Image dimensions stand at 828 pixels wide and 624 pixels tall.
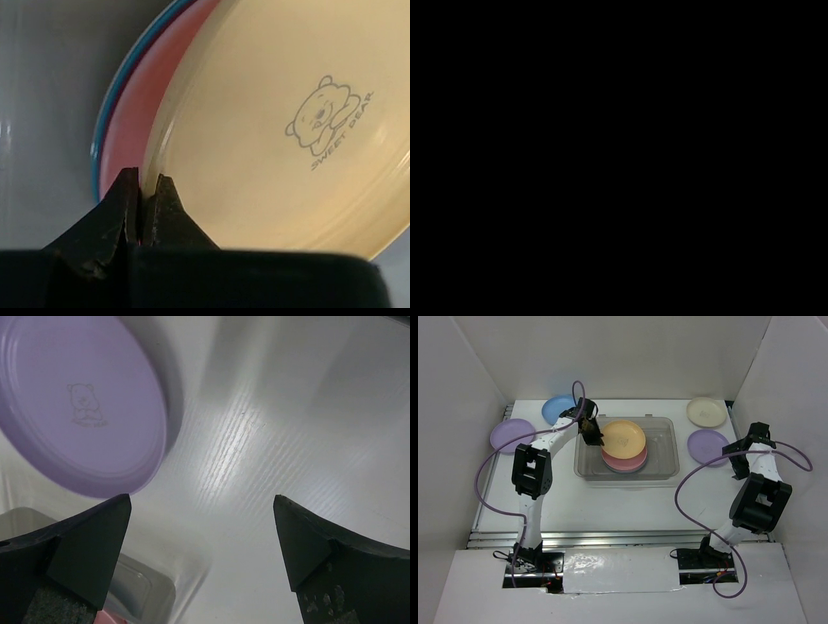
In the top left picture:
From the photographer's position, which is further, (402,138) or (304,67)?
(402,138)

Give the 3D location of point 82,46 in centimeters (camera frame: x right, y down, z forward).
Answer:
(-5.6, -4.9, 18.3)

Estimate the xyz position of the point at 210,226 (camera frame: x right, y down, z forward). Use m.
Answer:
(0.002, 0.031, 0.180)

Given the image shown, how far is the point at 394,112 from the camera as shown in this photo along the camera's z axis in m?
0.215

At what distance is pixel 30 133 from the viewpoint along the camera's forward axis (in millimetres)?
191

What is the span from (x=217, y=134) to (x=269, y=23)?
0.043m

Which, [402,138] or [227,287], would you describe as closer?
[227,287]

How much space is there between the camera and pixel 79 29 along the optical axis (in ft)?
0.585

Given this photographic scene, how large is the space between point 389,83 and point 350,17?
5.3 centimetres

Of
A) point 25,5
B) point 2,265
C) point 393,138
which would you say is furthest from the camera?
point 393,138

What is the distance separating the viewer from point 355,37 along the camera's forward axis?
172mm

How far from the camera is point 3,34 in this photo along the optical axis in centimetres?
16.4

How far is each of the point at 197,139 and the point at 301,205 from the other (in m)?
0.087

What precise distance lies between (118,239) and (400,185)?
195 millimetres

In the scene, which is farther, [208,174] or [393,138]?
[393,138]

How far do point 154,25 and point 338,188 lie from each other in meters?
0.129

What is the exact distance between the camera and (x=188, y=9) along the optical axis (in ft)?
0.522

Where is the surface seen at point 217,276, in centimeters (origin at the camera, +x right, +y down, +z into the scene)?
(0.1, 1.0, 3.4)

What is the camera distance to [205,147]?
156mm

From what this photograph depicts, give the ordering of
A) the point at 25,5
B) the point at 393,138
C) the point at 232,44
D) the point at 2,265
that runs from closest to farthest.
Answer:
the point at 2,265
the point at 232,44
the point at 25,5
the point at 393,138

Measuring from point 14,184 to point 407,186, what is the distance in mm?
207

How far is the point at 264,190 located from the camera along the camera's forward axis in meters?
0.194

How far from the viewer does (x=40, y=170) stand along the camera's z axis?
0.204 meters
